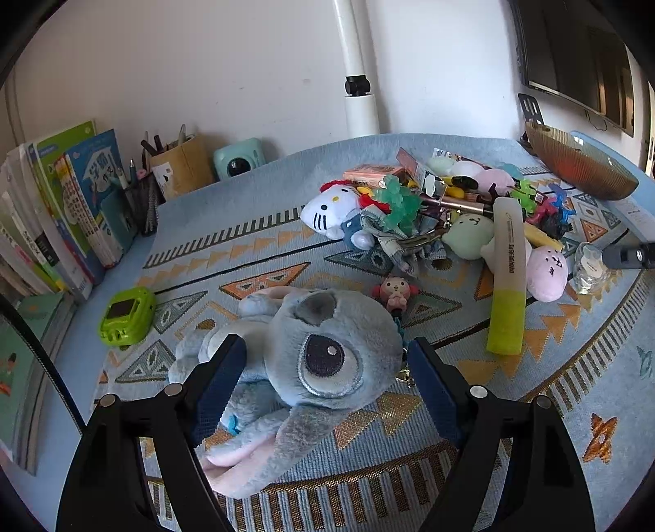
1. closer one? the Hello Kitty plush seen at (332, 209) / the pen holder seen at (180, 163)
The Hello Kitty plush.
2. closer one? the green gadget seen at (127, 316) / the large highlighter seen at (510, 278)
The large highlighter.
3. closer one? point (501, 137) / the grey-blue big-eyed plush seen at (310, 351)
The grey-blue big-eyed plush seen at (310, 351).
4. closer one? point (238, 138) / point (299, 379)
Point (299, 379).
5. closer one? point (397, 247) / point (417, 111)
Point (397, 247).
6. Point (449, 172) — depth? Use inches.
Approximately 9.4 inches.
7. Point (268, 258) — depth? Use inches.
Approximately 9.7 inches.
